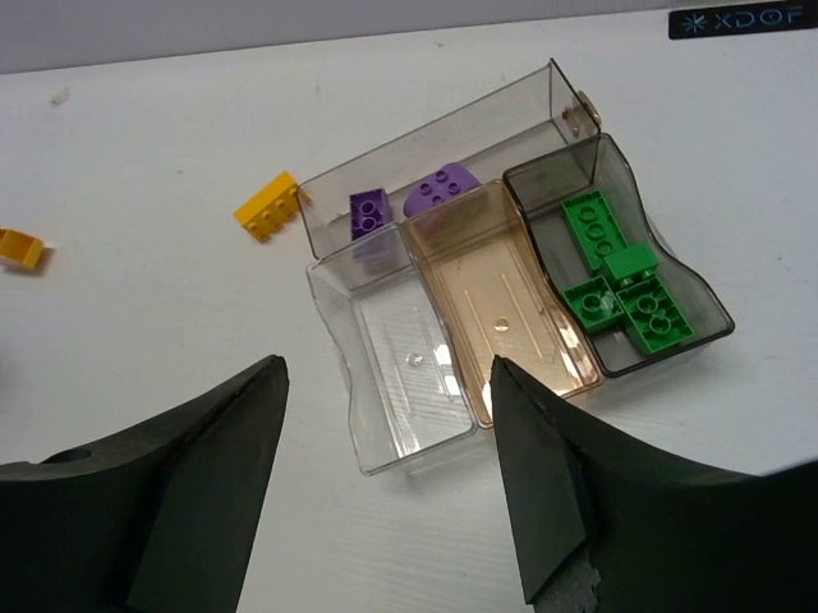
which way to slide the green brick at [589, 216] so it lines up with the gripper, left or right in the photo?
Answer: left
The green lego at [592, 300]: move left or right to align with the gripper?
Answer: left
